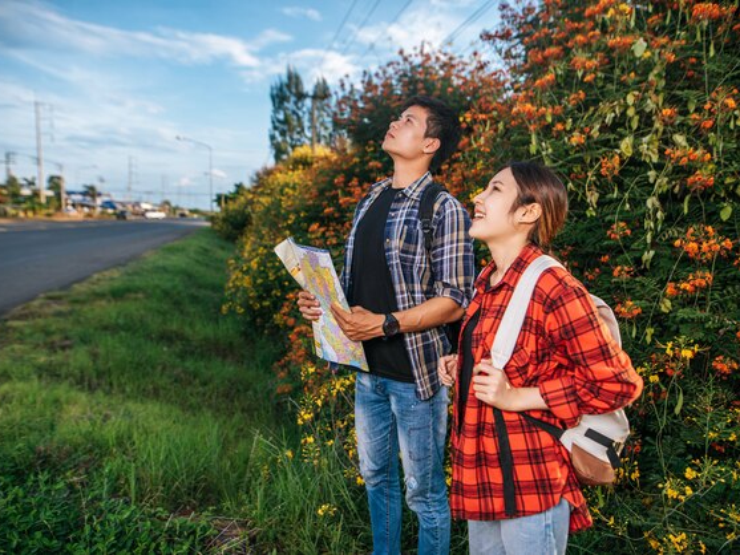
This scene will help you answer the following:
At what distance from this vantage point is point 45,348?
4.94 m

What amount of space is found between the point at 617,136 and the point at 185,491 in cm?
322

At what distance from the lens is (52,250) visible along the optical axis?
13.0 meters

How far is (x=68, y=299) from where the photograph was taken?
23.0 ft

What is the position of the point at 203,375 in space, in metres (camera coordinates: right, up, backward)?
(-1.75, -1.03, -5.11)

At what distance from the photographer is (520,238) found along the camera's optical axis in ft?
4.69

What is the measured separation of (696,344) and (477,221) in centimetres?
130

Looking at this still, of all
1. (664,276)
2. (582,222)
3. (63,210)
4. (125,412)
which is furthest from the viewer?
(63,210)

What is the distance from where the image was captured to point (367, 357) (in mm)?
2028

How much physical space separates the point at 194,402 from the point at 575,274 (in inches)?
134

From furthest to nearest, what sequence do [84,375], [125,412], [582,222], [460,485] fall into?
[84,375] > [125,412] > [582,222] > [460,485]

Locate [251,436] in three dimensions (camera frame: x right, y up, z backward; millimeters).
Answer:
(-926, -1245, -3800)

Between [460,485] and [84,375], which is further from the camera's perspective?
[84,375]

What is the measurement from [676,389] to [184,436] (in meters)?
2.90

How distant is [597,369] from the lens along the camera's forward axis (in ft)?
3.87

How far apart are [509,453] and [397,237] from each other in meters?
0.95

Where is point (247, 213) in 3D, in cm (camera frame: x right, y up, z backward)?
(-427, 226, -1696)

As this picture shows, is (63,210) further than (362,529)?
Yes

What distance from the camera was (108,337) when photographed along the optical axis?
537cm

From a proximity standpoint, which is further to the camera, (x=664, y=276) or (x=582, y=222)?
(x=582, y=222)

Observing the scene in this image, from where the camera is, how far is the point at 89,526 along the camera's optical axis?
7.18 feet

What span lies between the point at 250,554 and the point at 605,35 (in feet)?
12.6

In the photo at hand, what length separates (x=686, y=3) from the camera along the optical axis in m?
2.80
